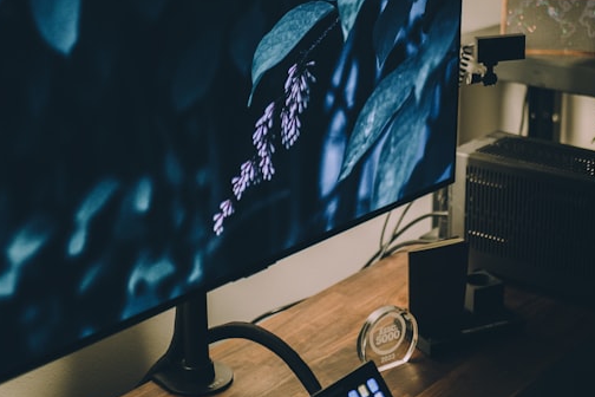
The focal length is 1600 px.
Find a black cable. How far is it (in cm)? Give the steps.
Position in the image: (269, 344)
Opposite edges: (222, 324), (322, 388)
Span in the image = sqrt((322 - 222)^2 + (388 - 324)^2) = 119 px
Real span: about 13.1 cm
Depth = focal length * real span / span in the image = 1600 * 13.1 / 119 = 176.1 cm
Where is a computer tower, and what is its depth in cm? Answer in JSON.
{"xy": [566, 217], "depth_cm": 195.5}
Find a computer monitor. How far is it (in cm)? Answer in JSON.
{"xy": [169, 75], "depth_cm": 156.4}
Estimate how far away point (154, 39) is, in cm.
154.2
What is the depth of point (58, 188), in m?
1.498
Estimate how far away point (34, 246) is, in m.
1.495
